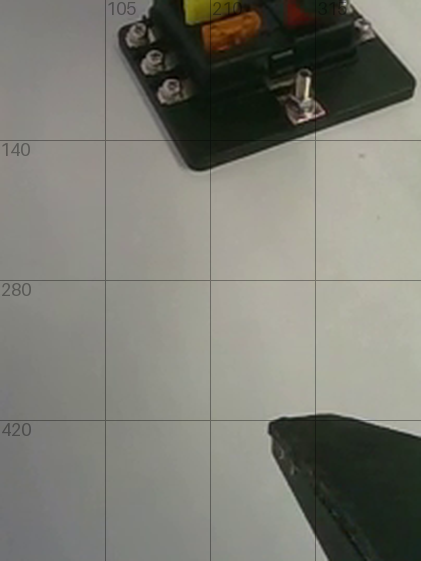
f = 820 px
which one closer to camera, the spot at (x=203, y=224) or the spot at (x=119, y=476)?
spot at (x=119, y=476)
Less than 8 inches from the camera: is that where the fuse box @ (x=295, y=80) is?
no
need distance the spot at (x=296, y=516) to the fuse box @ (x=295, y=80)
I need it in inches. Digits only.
5.5
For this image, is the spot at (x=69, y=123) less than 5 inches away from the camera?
no
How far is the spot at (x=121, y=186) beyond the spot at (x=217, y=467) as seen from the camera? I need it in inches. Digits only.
1.8
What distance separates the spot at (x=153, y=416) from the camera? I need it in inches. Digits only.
8.6
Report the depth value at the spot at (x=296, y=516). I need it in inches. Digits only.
8.1
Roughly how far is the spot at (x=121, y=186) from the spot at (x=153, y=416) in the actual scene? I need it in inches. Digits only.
3.0
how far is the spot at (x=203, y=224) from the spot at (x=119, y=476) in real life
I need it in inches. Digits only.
3.1
